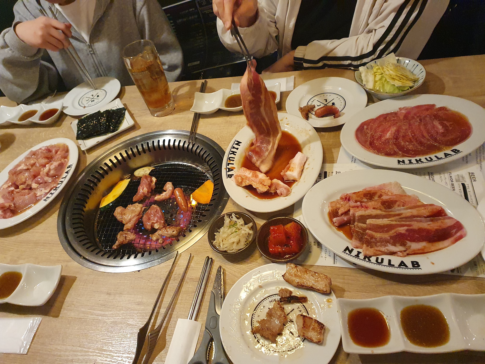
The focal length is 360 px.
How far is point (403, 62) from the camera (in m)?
0.744
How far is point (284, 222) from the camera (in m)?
0.558
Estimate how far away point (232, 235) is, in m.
0.585
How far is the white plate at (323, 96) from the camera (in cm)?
78.3
